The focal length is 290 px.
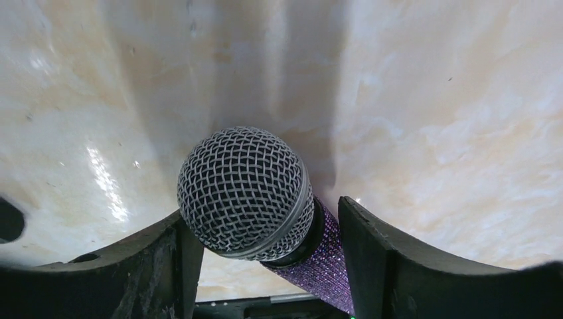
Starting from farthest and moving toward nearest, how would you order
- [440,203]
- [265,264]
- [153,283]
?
[440,203] > [265,264] > [153,283]

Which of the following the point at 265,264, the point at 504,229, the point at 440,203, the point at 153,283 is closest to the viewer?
the point at 153,283

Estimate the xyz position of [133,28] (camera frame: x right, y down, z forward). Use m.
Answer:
(-0.048, -0.043, 0.092)

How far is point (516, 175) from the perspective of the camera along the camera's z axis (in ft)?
0.581

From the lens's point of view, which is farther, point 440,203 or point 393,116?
point 440,203

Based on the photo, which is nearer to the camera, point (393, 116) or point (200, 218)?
point (200, 218)

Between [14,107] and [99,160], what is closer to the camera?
[14,107]

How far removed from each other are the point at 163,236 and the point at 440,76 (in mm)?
124

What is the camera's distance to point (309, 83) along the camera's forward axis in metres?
0.114

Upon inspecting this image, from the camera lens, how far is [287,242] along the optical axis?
0.352 feet

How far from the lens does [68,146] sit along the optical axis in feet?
0.391

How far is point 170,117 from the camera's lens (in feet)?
0.383

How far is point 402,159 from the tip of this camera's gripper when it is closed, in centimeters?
7.2

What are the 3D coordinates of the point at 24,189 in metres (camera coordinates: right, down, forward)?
(-0.120, 0.013, 0.132)

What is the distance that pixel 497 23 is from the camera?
107 mm

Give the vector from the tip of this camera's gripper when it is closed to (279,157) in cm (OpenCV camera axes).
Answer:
(0.3, -2.2, -4.4)

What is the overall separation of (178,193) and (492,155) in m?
0.168

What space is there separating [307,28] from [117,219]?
0.137 metres

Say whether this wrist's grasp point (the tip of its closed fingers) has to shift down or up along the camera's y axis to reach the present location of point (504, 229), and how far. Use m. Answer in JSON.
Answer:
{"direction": "down", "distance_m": 0.034}

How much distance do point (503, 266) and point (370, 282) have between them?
10.80 inches

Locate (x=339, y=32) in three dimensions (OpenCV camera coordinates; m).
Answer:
(0.021, -0.046, 0.102)

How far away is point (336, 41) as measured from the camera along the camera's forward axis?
0.341 feet

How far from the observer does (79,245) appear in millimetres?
166

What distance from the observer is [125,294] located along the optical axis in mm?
63

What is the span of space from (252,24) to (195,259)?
0.091 meters

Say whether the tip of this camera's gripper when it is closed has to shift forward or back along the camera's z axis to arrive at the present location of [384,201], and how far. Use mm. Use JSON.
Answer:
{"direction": "forward", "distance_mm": 28}

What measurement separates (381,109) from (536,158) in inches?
4.53
